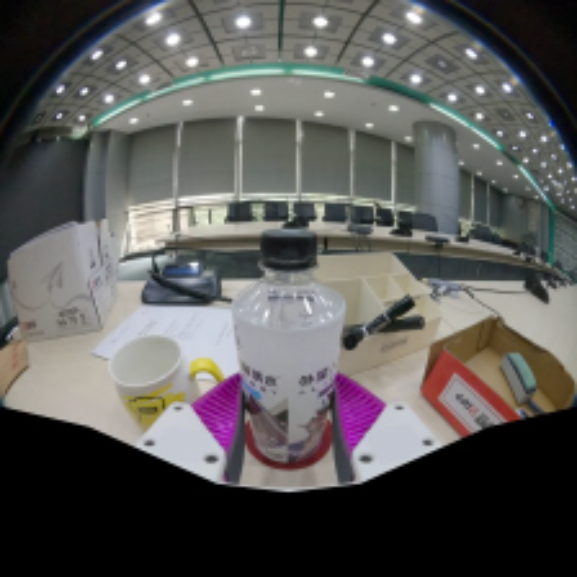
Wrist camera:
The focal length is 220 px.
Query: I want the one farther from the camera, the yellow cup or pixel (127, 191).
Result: pixel (127, 191)
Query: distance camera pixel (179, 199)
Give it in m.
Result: 4.26
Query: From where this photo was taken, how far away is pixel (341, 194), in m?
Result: 5.07
